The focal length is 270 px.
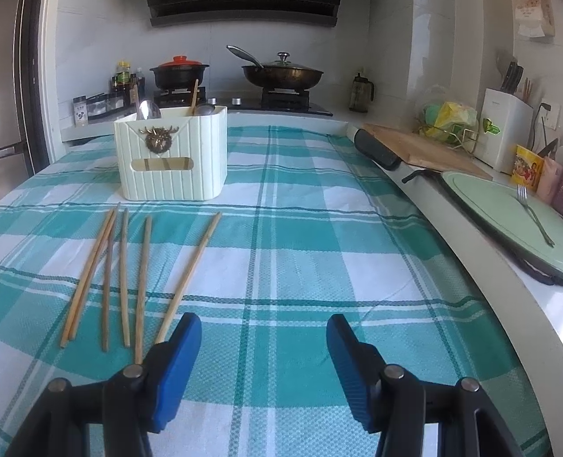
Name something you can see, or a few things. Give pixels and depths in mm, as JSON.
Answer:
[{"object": "spoon", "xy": [146, 108], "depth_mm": 400}, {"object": "utensil holder", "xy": [172, 157], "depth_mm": 347}, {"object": "tabletop", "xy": [303, 258], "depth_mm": 286}, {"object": "stove", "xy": [240, 100], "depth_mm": 878}]

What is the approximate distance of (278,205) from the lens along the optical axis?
38.4 centimetres

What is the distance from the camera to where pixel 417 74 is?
77.1 cm

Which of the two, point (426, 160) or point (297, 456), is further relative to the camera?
point (426, 160)

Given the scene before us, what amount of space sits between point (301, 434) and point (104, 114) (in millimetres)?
1203

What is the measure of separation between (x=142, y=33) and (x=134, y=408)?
5.205 feet

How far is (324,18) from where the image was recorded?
0.982 meters

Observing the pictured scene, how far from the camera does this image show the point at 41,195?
0.383m

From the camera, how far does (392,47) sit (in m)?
0.857

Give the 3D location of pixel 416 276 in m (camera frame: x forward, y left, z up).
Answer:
(0.273, -0.151, -0.050)

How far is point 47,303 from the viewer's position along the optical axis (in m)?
0.184

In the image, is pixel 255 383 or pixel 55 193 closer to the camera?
pixel 255 383

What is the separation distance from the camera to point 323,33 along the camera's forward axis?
1.094 metres

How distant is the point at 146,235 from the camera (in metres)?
0.293

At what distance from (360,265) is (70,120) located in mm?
1123

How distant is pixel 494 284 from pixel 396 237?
5.83 inches

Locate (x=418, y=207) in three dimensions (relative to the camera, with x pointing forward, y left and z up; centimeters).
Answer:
(39.5, -21.8, 3.7)

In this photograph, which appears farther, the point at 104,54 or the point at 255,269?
the point at 104,54
